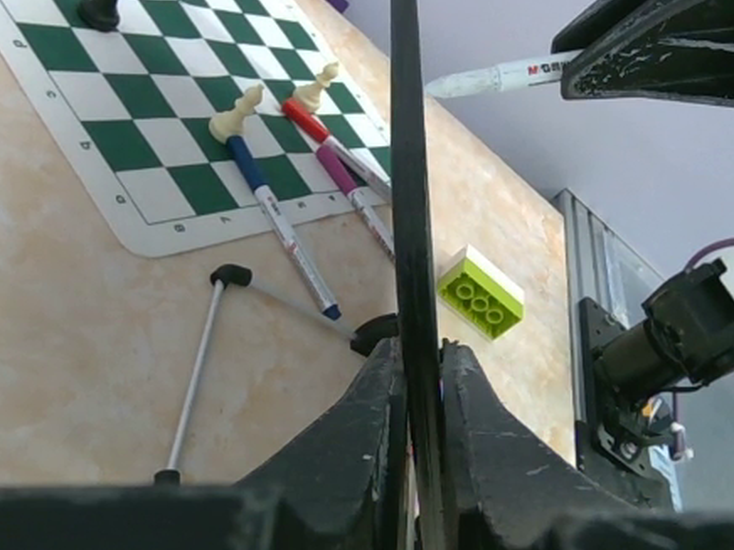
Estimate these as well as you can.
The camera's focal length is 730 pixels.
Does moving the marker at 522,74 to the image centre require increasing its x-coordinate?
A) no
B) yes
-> A)
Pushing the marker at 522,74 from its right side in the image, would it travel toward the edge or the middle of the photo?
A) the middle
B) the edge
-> A)
